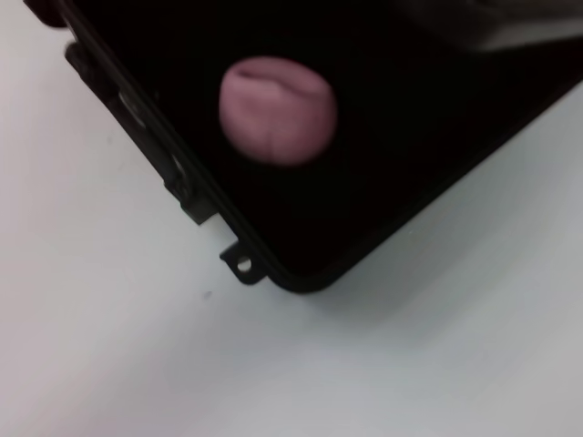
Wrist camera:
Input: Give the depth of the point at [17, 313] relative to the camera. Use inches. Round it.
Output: I'd estimate 13 inches.
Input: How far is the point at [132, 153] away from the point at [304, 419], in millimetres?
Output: roughly 188 millimetres
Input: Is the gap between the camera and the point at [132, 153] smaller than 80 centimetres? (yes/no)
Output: yes
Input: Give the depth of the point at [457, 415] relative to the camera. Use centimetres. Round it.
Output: The camera is 31 centimetres from the point at [457, 415].
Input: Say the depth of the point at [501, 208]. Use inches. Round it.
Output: The point at [501, 208] sits about 13 inches away.
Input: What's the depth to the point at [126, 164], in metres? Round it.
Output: Roughly 0.35 metres.
